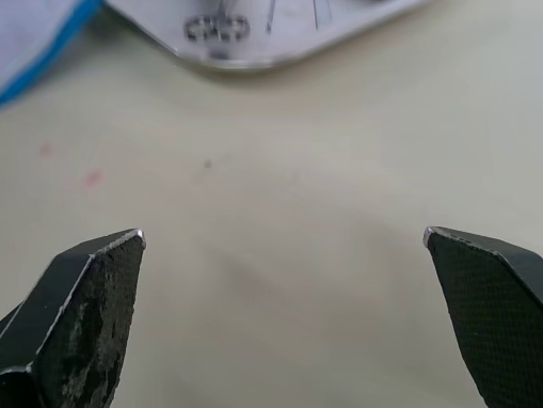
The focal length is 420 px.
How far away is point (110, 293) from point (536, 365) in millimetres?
71

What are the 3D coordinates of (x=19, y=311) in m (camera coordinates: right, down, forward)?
(-0.037, 0.016, 0.058)

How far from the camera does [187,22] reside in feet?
0.891

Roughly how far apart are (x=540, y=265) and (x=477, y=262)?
11mm

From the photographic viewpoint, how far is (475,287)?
3.23 inches

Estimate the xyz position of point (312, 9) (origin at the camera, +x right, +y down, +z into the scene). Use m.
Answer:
(0.027, -0.132, 0.288)

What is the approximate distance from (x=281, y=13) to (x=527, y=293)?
26.3 cm

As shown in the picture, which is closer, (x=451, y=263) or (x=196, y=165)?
(x=451, y=263)

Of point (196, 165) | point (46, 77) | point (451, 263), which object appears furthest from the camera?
point (46, 77)

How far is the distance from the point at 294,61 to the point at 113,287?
18.7 cm

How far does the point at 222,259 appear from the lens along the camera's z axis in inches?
5.77

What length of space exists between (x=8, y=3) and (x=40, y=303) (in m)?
0.248

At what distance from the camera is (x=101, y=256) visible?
0.235 ft

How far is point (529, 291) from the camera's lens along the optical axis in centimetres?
6.7

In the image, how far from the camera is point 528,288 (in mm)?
67

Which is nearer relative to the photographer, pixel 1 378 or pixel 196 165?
pixel 1 378

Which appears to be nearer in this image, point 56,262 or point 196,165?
point 56,262

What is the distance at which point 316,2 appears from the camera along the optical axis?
0.294 meters

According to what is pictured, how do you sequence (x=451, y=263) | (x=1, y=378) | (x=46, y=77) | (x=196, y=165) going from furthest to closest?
(x=46, y=77)
(x=196, y=165)
(x=451, y=263)
(x=1, y=378)

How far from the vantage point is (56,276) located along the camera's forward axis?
64mm

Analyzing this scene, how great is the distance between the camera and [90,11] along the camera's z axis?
0.226m

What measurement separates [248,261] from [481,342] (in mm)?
83

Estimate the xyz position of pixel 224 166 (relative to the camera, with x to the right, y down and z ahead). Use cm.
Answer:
(-2.1, -1.6, 18.2)
